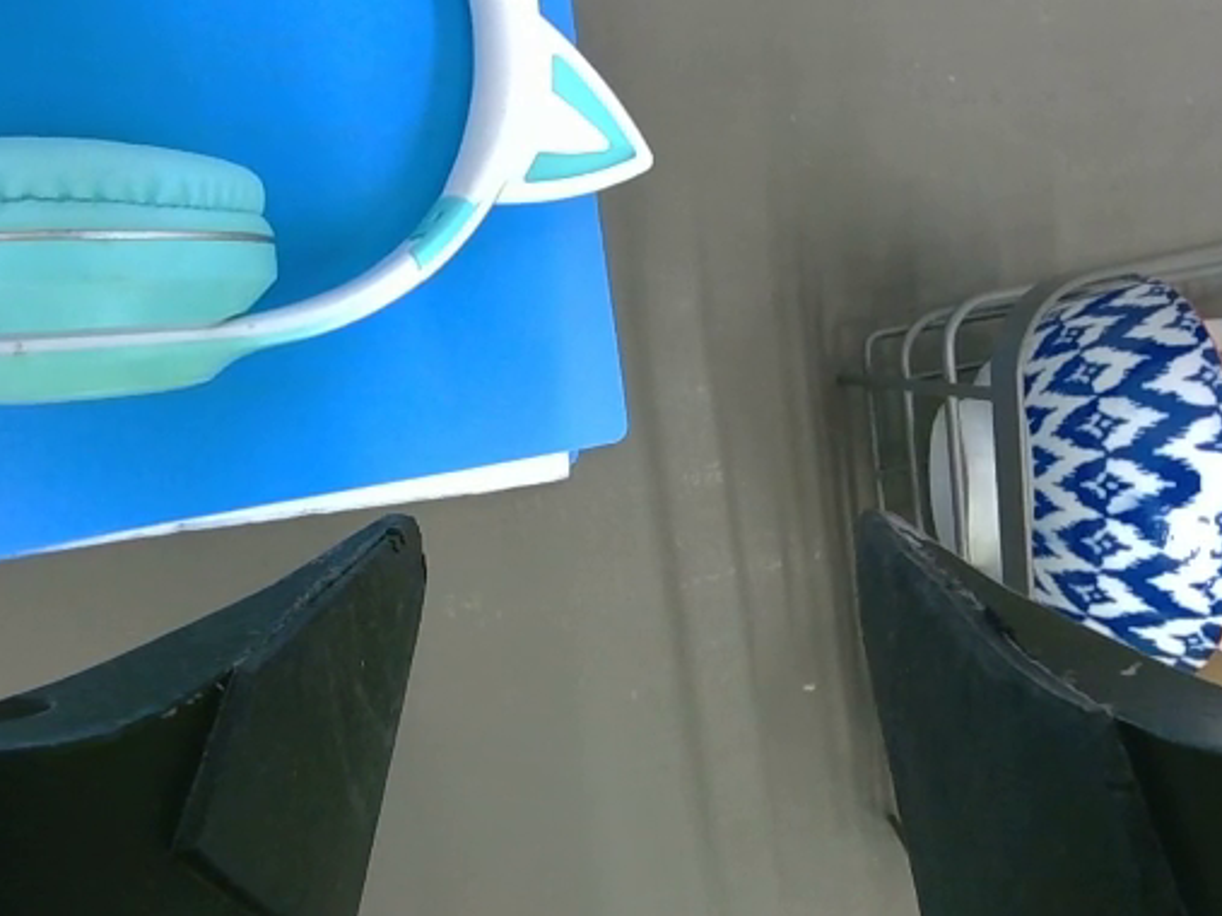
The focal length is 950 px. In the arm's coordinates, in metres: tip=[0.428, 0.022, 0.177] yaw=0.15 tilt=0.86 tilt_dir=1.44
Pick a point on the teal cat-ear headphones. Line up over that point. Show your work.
Teal cat-ear headphones: at (42, 268)
Going straight down, the gripper lands at: (490, 453)
Error right in the image ≈ -0.101 m
Error up in the image ≈ 0.047 m
Image right, in the arm's axes = (cos(yaw), sin(yaw)) = (cos(0.15), sin(0.15)) = (0.989, 0.149)
Image up, in the arm's axes = (-sin(yaw), cos(yaw)) = (-0.149, 0.989)
Move = error right × image right + error up × image up = -0.101 × (0.989, 0.149) + 0.047 × (-0.149, 0.989) = (-0.107, 0.031) m
New position = tip + move = (0.428, 0.022) + (-0.107, 0.031) = (0.321, 0.053) m
Distance to move = √((-0.107)² + 0.031²) = 0.111 m
Lined up to begin with (within 0.02 m)? 0.111 ≥ 0.02, so no
